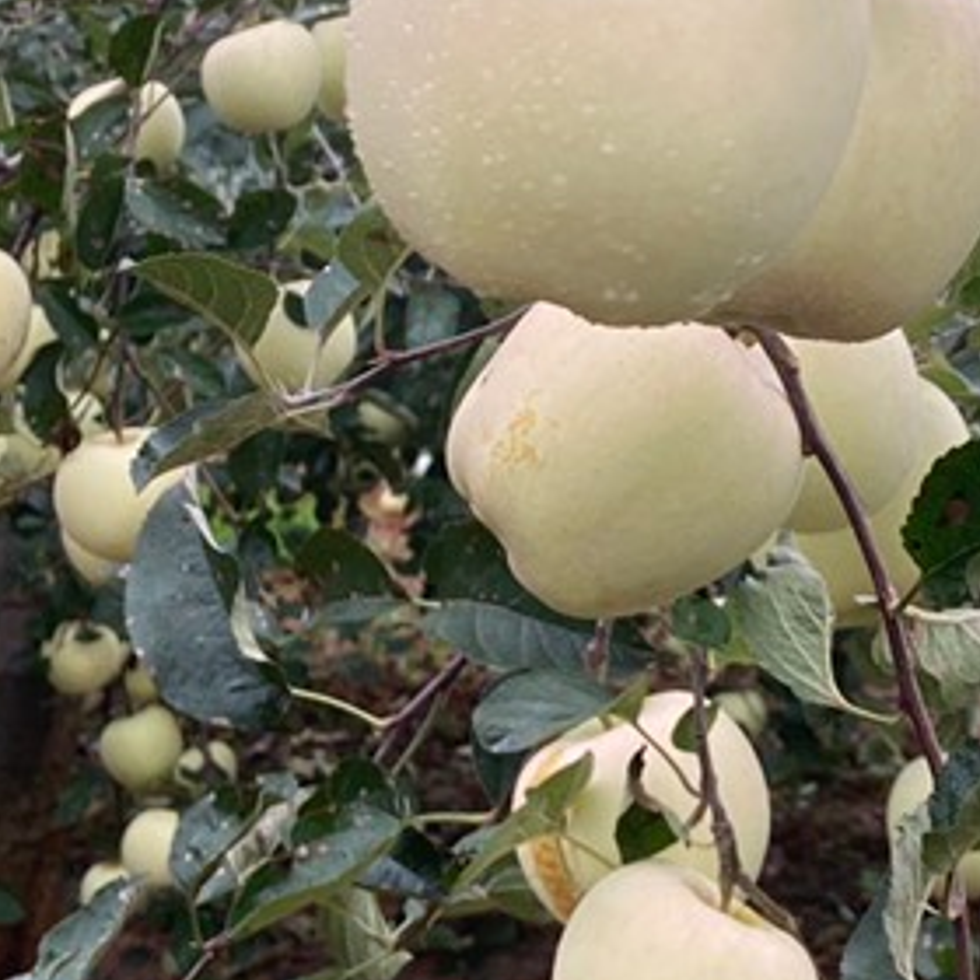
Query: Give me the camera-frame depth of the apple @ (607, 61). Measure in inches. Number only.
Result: 18.1
